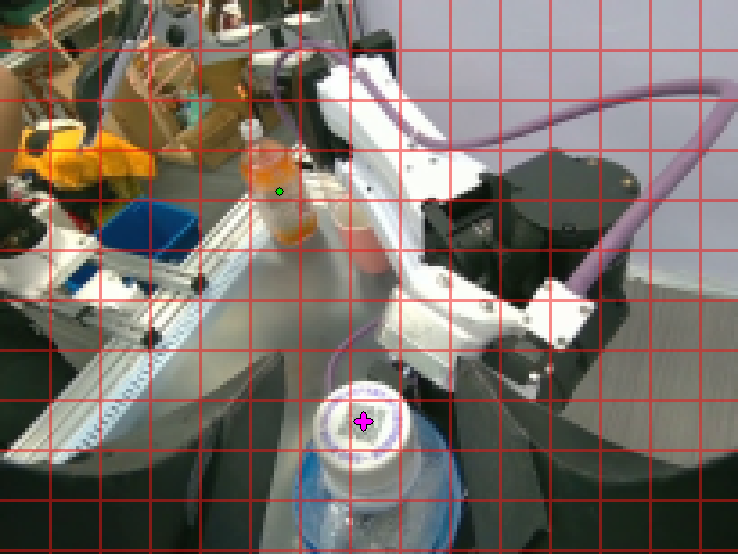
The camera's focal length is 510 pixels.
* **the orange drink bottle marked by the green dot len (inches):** 8
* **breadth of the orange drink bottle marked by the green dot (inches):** 3
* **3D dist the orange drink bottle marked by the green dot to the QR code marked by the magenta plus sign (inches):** 26
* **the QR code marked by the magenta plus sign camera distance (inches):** 5
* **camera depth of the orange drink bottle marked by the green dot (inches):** 30
